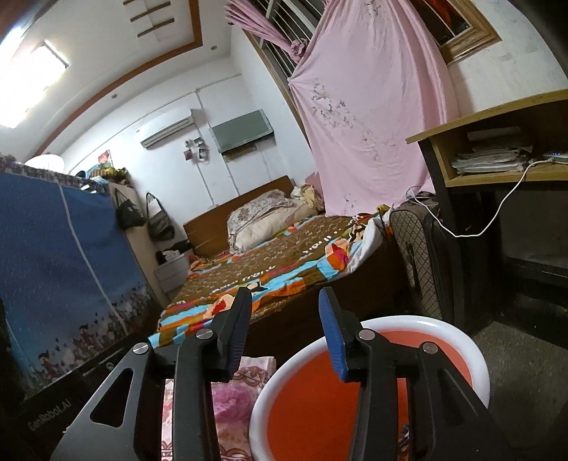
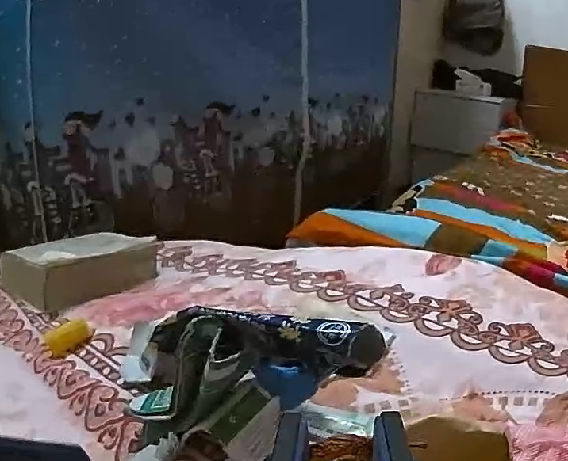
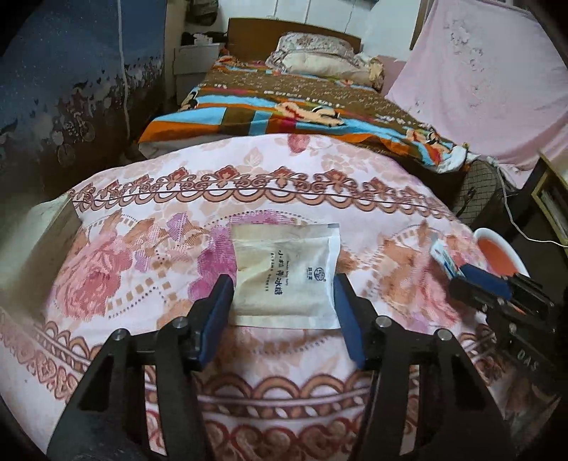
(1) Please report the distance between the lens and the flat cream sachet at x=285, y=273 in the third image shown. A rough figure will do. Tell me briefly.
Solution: The depth is 0.1 m.
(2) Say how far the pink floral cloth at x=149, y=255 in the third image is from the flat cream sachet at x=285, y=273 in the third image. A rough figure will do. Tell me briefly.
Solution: Estimated: 0.1 m.
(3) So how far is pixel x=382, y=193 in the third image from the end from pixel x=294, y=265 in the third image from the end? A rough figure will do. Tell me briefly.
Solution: Approximately 0.7 m.
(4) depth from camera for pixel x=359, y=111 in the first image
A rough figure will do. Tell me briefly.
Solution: Looks like 1.0 m.
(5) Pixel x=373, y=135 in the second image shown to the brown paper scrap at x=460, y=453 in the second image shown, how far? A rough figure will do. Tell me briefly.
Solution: Just about 1.8 m.
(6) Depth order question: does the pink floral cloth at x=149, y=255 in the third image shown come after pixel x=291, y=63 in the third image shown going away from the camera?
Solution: no
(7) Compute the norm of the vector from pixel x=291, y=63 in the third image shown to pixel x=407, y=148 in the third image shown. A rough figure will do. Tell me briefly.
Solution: My estimate is 1.4 m.
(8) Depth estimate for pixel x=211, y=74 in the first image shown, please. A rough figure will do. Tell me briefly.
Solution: Around 2.4 m.
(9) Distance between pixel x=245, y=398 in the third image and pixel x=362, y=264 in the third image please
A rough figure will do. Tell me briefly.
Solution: About 0.1 m.
